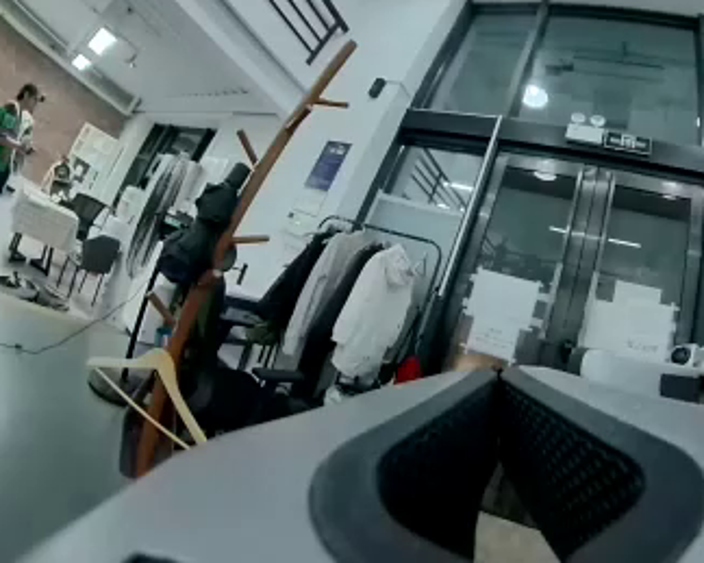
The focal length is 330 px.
real distance the surface at x=503, y=88 to the surface at x=433, y=224: 1.45 m
real distance the surface at x=268, y=379 to the surface at x=316, y=374: 1.35 m
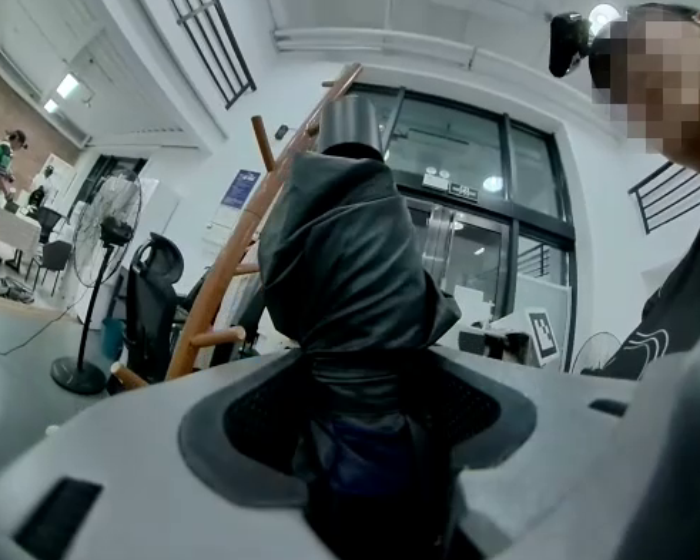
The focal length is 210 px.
real distance the surface at x=434, y=203 to the surface at x=156, y=288: 2.27 m
real distance the surface at x=436, y=175 to the surface at x=404, y=67: 1.94 m
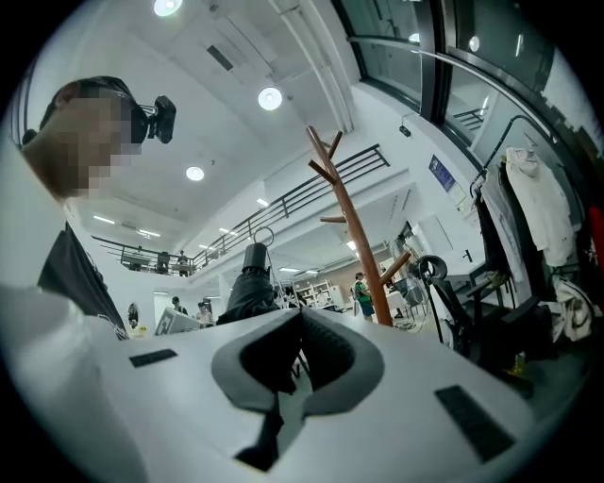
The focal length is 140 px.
real distance the surface at x=309, y=159 to the surface at x=349, y=115: 1.55 m
real distance the surface at x=181, y=281 to the surface at x=299, y=124: 6.90 m
